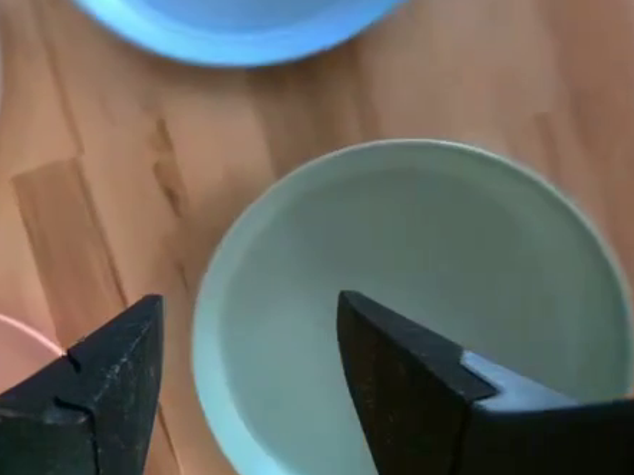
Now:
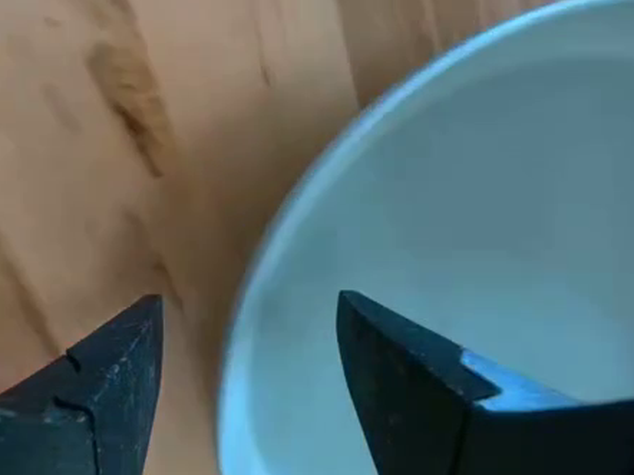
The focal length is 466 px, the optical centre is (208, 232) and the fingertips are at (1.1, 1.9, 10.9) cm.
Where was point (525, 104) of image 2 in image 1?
[375, 194]
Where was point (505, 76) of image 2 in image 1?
[358, 178]
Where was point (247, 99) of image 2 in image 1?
[223, 184]
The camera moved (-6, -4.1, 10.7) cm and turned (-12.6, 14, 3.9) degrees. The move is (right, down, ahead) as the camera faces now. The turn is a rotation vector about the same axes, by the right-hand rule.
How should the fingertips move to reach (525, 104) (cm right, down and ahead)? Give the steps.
Same point in image 1: (375, 194)
Lens distortion: small
With the camera's turn undone = (375, 194) rotated by (12.6, -14, -3.9) degrees = (252, 84)
Shift in x = 252 − 525 = -273 px
Pixels from centre = 252 − 208 = 44 px
Depth = (focal length × move right − pixels from centre × move ahead) / shift = (466 × (-6) − 44 × 10.7) / (-273) = (-2796 − 470.8) / (-273) = -3266.8 / (-273) = 12.0 cm
Right of the camera ≈ 8.3 cm
Down from the camera ≈ -3.4 cm
From the fingertips = (right, down, depth) − fingertips = (8.3, -3.4, 12.0) − (1.1, 1.9, 10.9) = (7.2, -5.3, 1.1) cm
Between the fingers? no
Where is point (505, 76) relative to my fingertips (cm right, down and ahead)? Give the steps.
Same point in image 1: (358, 178)
Lens distortion: small
With the camera's turn undone = (358, 178) rotated by (12.6, -14, -3.9) degrees = (236, 68)
Shift in x = 236 − 505 = -269 px
Pixels from centre = 236 − 208 = 28 px
Depth = (focal length × move right − pixels from centre × move ahead) / shift = (466 × (-6) − 28 × 10.7) / (-269) = (-2796 − 299.6) / (-269) = -3095.6 / (-269) = 11.5 cm
Right of the camera = (x − centre x) × depth / focal length = (505 − 208) × 11.5 / 466 = 7.3 cm
Down from the camera = (y − centre y) × depth / focal length = (76 − 232) × 11.5 / 466 = -3.8 cm
From the fingertips = (right, down, depth) − fingertips = (7.3, -3.8, 11.5) − (1.1, 1.9, 10.9) = (6.2, -5.7, 0.6) cm
Between the fingers? no
